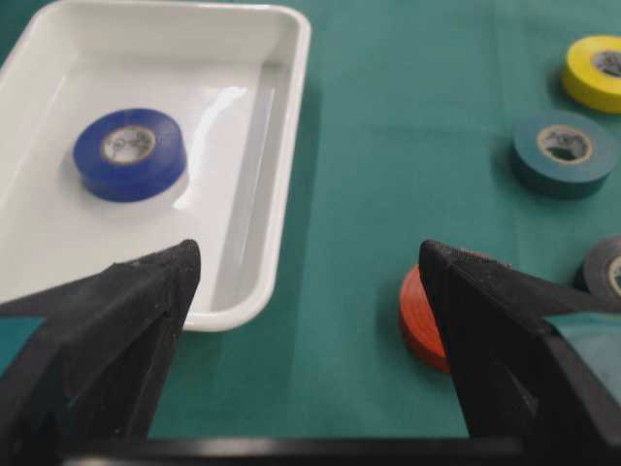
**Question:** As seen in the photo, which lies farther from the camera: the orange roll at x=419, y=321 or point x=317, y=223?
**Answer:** point x=317, y=223

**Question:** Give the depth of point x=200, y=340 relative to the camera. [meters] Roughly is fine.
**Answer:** 0.36 m

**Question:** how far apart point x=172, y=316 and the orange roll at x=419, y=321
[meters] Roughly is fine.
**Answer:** 0.23 m

